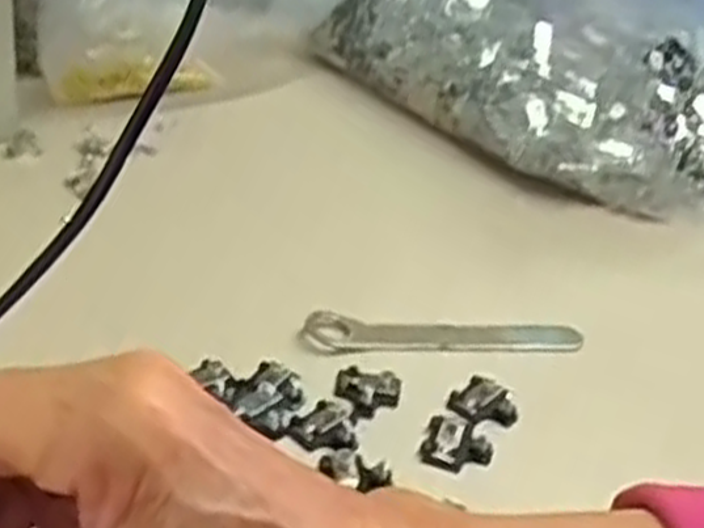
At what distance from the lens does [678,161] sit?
0.580 m

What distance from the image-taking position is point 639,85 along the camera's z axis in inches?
24.07

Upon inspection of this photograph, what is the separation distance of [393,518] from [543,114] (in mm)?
352

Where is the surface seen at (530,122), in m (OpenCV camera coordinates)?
(0.094, -0.075, 0.558)

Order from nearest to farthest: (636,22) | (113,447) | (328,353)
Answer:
(113,447) → (328,353) → (636,22)

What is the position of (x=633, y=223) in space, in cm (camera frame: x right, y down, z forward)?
(14.1, -2.0, 53.0)

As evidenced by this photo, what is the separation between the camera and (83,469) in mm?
210

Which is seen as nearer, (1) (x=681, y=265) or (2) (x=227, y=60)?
(1) (x=681, y=265)

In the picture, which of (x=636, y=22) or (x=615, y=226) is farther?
(x=636, y=22)

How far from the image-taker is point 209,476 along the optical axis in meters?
0.214

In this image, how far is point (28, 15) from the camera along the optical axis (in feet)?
1.896

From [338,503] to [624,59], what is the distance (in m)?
0.460

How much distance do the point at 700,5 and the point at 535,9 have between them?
108 mm

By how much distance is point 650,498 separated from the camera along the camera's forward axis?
0.945 ft

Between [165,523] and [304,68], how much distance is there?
466 mm

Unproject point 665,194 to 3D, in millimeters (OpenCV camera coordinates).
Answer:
(161, -36, 545)

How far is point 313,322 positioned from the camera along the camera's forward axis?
16.86 inches

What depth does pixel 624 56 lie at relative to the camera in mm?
623

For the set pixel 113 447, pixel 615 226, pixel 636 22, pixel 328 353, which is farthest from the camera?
pixel 636 22

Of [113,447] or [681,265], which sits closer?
[113,447]

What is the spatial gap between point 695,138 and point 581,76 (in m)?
0.073

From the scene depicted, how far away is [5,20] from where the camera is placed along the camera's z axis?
1.646ft

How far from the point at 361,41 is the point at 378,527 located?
430mm
